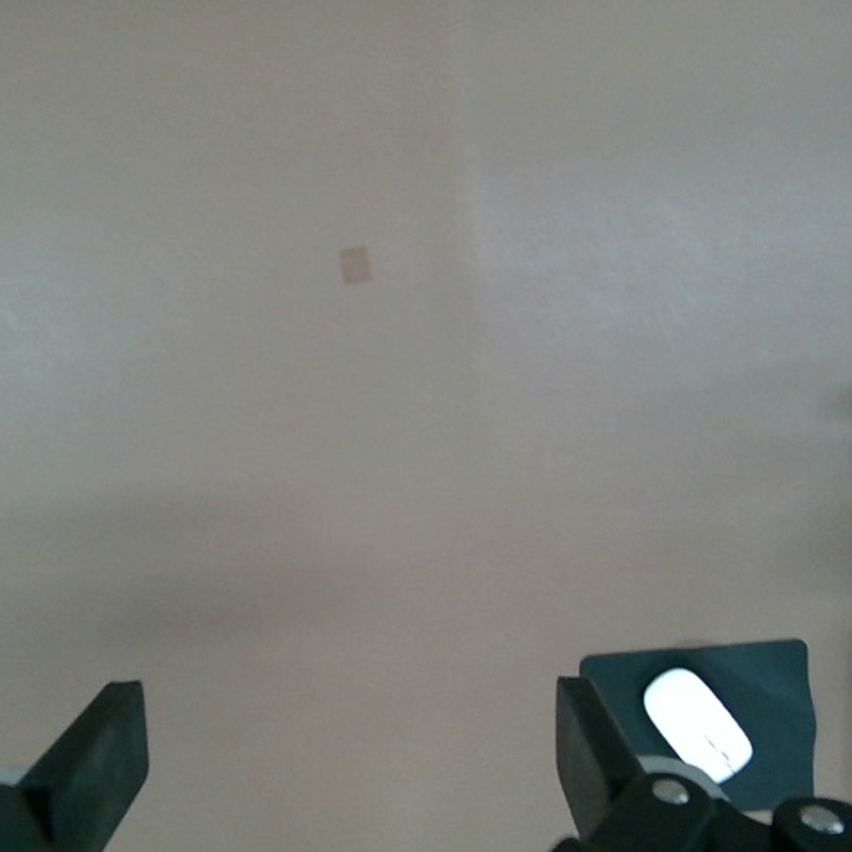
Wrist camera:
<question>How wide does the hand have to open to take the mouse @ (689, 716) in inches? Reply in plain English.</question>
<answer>2.2 inches, roughly.</answer>
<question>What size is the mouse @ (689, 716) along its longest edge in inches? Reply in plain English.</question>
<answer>I'd guess 4.4 inches.</answer>
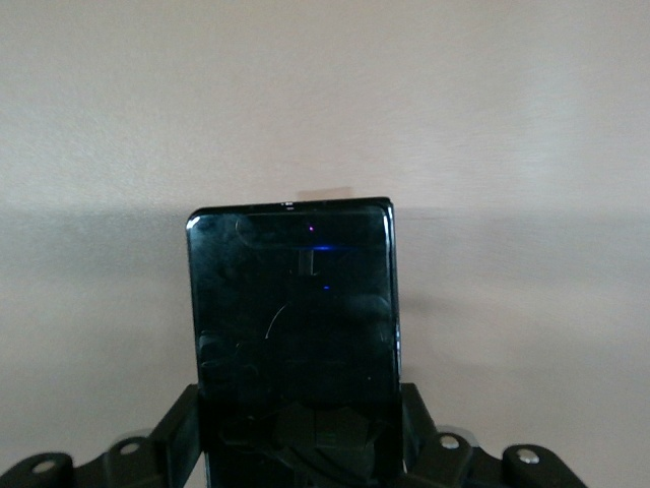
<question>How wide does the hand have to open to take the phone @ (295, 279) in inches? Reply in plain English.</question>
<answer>2.7 inches, roughly.</answer>
